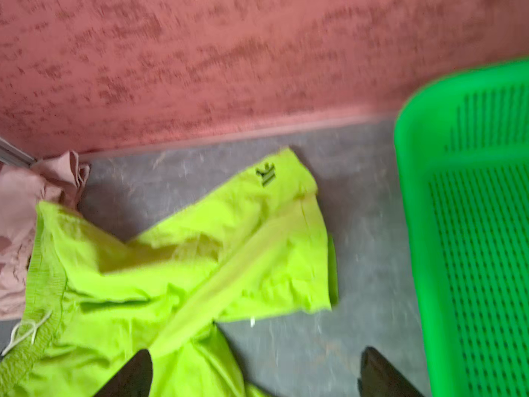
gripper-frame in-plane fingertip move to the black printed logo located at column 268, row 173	2.9 cm right / 2.8 cm down
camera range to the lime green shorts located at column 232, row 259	30.7 cm
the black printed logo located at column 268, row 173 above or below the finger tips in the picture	above
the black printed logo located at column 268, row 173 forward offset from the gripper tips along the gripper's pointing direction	31.4 cm
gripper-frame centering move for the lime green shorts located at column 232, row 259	2.0 cm left / 9.1 cm down
